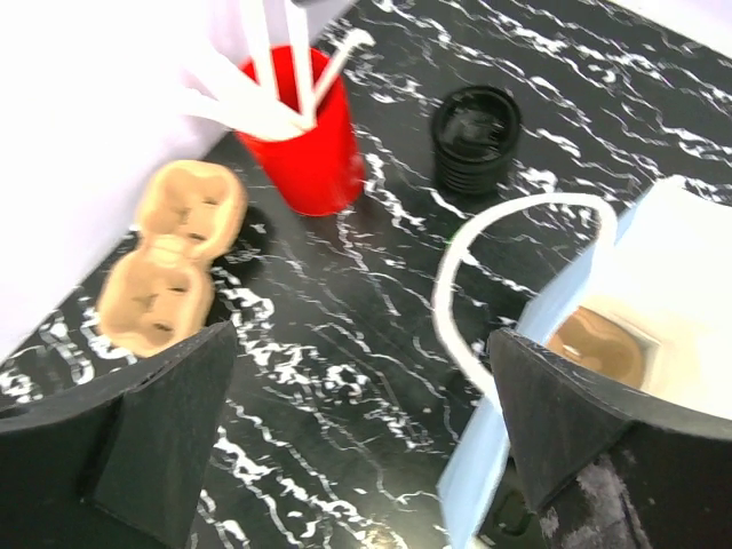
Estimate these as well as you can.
left shift needed to align gripper with the bag at x=615, y=313?
=> no
How far past the fingertips, in the pointing direction, is the brown cardboard carrier at x=153, y=303 (centimetres)?
=> about 21.5 centimeters
Is the brown cardboard carrier at x=153, y=303 on the gripper's right or left side?
=> left
